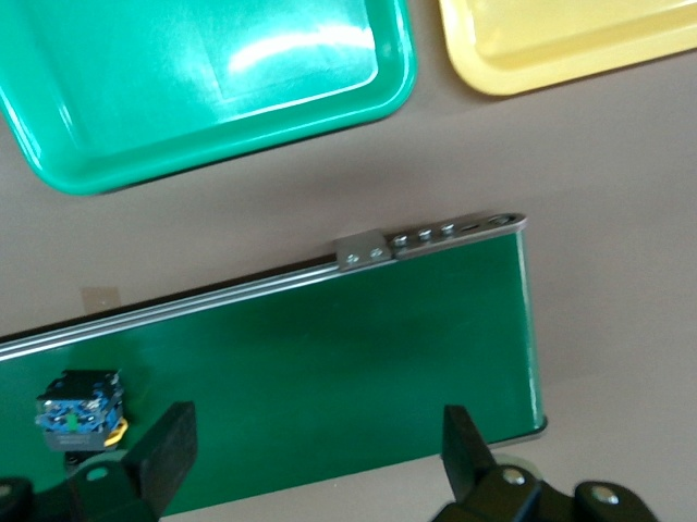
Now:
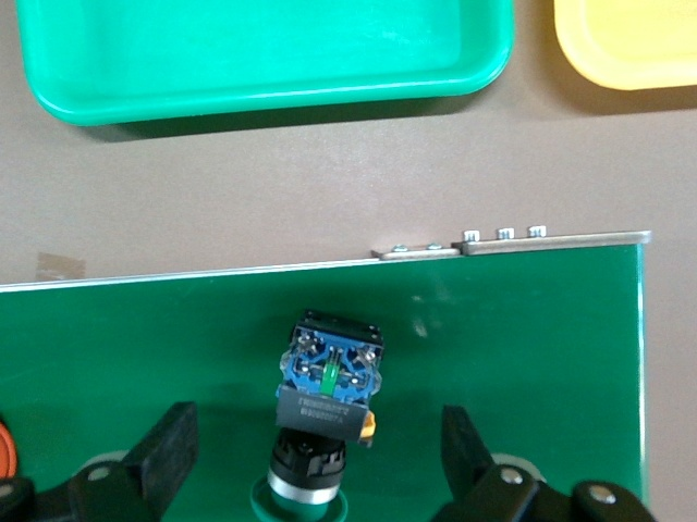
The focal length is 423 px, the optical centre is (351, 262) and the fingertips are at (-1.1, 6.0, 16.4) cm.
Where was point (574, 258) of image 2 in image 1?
[474, 251]
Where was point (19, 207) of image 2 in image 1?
[53, 257]
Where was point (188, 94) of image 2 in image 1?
[161, 151]
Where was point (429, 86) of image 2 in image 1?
[355, 115]
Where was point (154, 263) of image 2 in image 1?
[173, 280]
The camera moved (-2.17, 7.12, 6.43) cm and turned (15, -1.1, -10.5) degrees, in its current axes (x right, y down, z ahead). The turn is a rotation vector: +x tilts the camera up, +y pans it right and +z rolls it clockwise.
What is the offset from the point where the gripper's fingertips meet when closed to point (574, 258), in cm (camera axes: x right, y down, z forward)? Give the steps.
In image 1: (474, 251)
Lens distortion: small
Without the rotation = (474, 251) rotated by (-15, 1.1, 10.5) degrees = (477, 388)
Parallax in y = 388 − 258 = 130 px
Pixels from centre = 388 − 262 = 126 px
Depth = (focal length × move down − pixels from centre × move ahead) / parallax = (423 × 7.12 − 126 × 6.43) / 130 = (3011.76 − 810.18) / 130 = 2201.58 / 130 = 16.9 cm
Right of the camera = (x − centre x) × depth / focal length = (574 − 351) × 16.9 / 423 = 8.9 cm
Down from the camera = (y − centre y) × depth / focal length = (258 − 262) × 16.9 / 423 = -0.2 cm
Offset = (right, down, depth) − fingertips = (8.9, -0.2, 16.9) − (-1.1, 6.0, 16.4) = (10.0, -6.2, 0.5) cm
Would the fingertips close on that exact spot? no
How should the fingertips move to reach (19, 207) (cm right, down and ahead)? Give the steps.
In image 1: (53, 257)
Lens distortion: small
Without the rotation = (53, 257) rotated by (-15, 1.1, 10.5) degrees = (57, 314)
Parallax in y = 314 − 207 = 107 px
Pixels from centre = 314 − 262 = 52 px
Depth = (focal length × move down − pixels from centre × move ahead) / parallax = (423 × 7.12 − 52 × 6.43) / 107 = (3011.76 − 334.36) / 107 = 2677.4 / 107 = 25.0 cm
Right of the camera ≈ -19.9 cm
Down from the camera ≈ -3.3 cm
Offset = (right, down, depth) − fingertips = (-19.9, -3.3, 25.0) − (-1.1, 6.0, 16.4) = (-18.8, -9.3, 8.6) cm
Would the fingertips close on that exact spot? no
